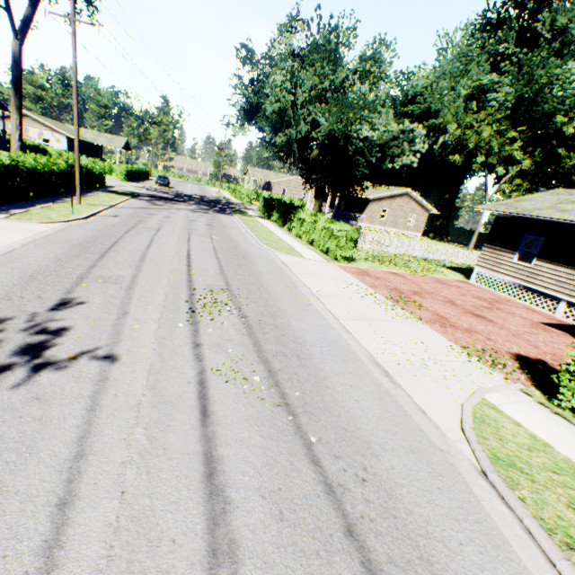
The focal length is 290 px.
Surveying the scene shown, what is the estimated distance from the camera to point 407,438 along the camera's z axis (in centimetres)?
445

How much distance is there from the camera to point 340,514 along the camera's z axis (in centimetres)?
318

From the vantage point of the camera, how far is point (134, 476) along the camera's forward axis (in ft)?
10.3

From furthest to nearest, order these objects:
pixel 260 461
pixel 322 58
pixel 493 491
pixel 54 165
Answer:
pixel 54 165 → pixel 322 58 → pixel 493 491 → pixel 260 461

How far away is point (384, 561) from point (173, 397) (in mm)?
3221

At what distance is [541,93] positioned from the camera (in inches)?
1336

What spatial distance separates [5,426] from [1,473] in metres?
0.69

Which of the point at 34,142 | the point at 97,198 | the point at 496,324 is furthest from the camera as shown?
the point at 34,142

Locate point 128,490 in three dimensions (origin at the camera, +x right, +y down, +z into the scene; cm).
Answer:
(-166, 211, 298)

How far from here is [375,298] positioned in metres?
11.1

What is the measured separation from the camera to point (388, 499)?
11.3ft

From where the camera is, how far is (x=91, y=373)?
444cm

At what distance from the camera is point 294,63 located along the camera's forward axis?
17906 mm

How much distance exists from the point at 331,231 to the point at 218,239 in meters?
6.38

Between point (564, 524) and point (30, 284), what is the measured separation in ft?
34.1

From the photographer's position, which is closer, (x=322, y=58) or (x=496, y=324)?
(x=496, y=324)

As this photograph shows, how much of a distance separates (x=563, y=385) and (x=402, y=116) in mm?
54959

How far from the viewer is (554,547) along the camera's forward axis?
321 cm

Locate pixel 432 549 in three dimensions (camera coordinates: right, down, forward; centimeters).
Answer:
(153, 276, 303)

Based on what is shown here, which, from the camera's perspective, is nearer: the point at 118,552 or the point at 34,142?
the point at 118,552

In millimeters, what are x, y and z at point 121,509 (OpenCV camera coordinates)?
(-1623, 2177, 2814)

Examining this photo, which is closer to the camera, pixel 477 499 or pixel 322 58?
pixel 477 499

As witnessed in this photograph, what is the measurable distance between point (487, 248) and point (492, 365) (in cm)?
1323
